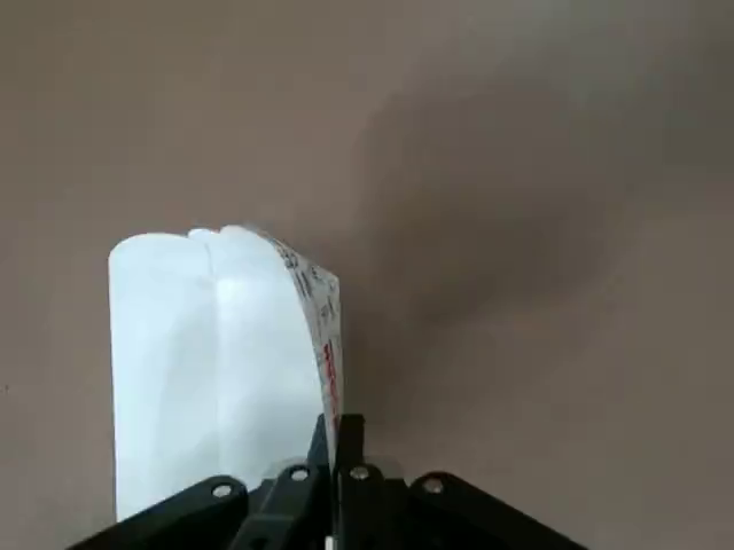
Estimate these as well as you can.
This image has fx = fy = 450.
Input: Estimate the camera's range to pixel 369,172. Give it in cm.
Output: 27.9 centimetres.
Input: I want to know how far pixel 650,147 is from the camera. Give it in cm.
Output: 23.9 centimetres.
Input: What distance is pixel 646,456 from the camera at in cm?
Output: 29.7 centimetres.
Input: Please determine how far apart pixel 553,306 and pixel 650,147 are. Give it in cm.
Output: 10.5 centimetres.
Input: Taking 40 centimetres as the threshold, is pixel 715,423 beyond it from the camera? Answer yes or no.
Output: No.
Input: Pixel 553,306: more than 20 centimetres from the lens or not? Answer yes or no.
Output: Yes.
